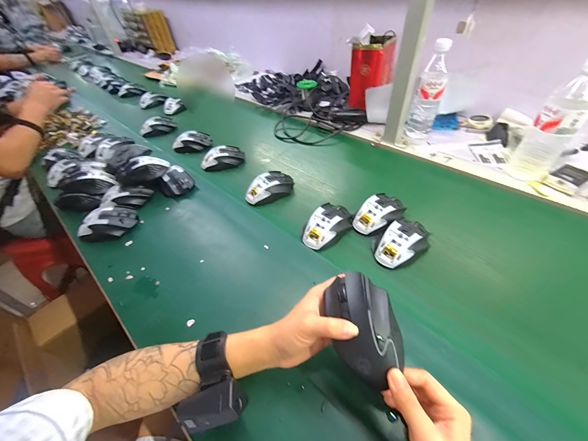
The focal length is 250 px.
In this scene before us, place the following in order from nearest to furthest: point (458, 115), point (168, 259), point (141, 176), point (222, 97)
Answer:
point (168, 259)
point (141, 176)
point (458, 115)
point (222, 97)

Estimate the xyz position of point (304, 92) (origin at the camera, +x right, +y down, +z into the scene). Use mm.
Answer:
(38, -454, 903)

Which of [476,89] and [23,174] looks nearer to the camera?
[476,89]

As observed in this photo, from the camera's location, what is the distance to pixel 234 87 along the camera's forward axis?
3.801 ft

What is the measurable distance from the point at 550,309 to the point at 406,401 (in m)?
0.742

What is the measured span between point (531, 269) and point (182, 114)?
1.272 meters

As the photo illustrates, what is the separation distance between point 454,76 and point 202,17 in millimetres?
1218

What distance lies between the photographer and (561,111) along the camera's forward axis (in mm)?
461

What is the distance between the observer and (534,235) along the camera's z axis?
703 mm

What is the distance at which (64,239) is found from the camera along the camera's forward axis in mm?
961

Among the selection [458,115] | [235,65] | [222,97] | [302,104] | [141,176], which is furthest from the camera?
[235,65]

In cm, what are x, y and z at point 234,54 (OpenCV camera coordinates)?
(-30.3, -83.8, 128.7)

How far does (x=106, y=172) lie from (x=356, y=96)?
0.722m

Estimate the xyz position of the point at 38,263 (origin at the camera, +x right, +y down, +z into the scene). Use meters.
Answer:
(-0.992, 0.168, 0.985)

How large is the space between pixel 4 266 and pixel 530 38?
2.355 metres

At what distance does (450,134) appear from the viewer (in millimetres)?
705

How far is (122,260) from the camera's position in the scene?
0.490 metres

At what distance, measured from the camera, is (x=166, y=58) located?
1.504 meters

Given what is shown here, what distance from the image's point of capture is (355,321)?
0.261 m

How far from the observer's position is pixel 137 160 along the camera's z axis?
58.6cm

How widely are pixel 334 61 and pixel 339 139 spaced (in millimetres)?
437

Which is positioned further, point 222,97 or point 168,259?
point 222,97

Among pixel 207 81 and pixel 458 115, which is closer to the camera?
pixel 458 115
